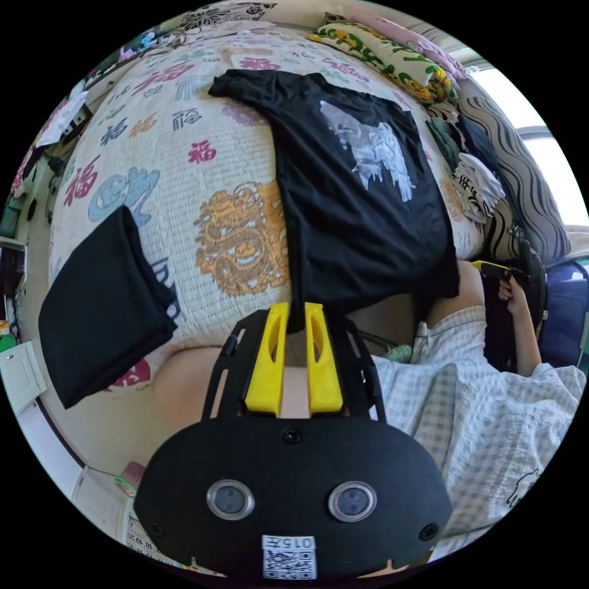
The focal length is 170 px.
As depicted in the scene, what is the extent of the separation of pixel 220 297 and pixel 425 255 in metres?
0.549

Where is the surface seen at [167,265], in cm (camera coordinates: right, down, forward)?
(-20.9, -5.7, 22.8)

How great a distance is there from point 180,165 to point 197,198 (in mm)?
91

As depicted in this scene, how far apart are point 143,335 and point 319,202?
0.373 meters

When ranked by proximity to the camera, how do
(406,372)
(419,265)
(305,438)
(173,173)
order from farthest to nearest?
1. (419,265)
2. (406,372)
3. (173,173)
4. (305,438)

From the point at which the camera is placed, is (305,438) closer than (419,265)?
Yes

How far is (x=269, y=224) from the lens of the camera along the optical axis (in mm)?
284

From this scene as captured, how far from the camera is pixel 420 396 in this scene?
25.6cm

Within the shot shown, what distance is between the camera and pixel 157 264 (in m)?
0.222

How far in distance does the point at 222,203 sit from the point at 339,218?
22.4 centimetres

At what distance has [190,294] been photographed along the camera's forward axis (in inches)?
9.42

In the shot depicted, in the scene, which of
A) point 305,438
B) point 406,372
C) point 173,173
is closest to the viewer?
point 305,438

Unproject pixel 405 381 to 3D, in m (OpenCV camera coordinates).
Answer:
(0.221, 0.166, 0.290)

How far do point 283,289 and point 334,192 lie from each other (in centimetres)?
22.5

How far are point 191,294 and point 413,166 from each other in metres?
0.721

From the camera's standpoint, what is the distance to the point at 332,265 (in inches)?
12.74

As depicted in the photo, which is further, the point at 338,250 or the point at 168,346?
the point at 338,250

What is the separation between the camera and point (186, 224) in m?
0.238

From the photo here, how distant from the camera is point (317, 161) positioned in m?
0.290

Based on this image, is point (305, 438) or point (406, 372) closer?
point (305, 438)

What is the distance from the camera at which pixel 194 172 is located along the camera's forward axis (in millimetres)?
233

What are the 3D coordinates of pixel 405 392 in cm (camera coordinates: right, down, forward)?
(21.4, 18.0, 27.3)

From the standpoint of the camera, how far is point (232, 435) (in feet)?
0.146
